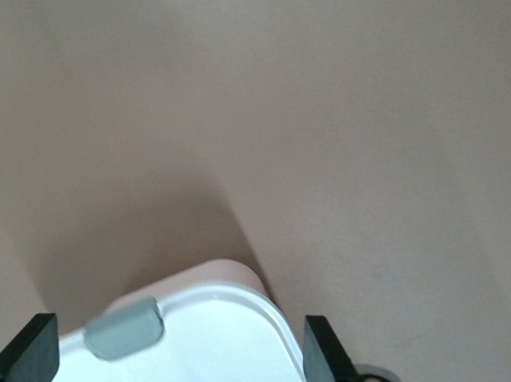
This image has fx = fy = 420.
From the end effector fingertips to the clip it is 0.176m.
